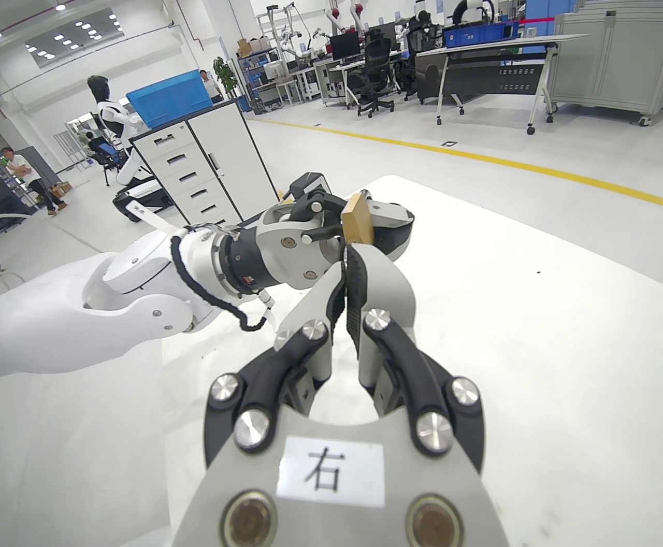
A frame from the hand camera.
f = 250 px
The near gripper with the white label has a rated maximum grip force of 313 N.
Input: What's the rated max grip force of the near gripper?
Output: The near gripper's rated maximum grip force is 313 N.
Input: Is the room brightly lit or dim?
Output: The room is brightly lit.
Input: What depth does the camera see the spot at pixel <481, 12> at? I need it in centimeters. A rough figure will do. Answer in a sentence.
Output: The picture puts the spot at pixel <481, 12> at a depth of 274 cm.
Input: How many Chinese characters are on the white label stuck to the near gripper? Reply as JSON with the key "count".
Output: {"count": 1}
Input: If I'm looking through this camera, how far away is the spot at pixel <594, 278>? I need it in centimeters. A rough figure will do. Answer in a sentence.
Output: The spot at pixel <594, 278> has a depth from the camera of 29 cm.
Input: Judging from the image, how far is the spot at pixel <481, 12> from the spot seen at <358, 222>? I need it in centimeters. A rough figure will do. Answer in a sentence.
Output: The distance of the spot at pixel <481, 12> from the spot seen at <358, 222> is about 429 cm.
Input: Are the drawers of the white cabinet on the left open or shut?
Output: The drawers of the white cabinet are shut.
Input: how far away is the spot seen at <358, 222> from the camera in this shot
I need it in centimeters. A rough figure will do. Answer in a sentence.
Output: Measured from the camera, the spot seen at <358, 222> is 17 cm away.
